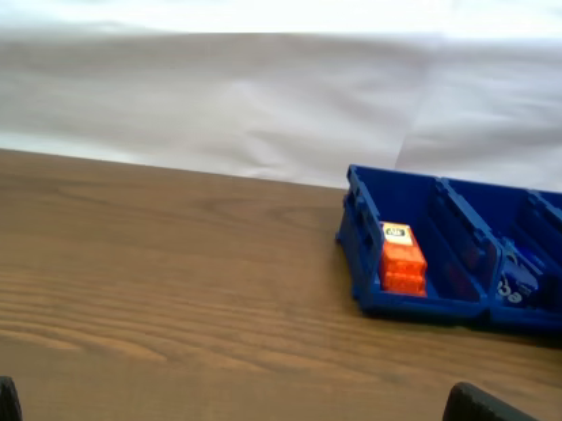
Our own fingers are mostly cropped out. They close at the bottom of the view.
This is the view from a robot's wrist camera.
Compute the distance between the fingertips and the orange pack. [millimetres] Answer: Around 339 millimetres.
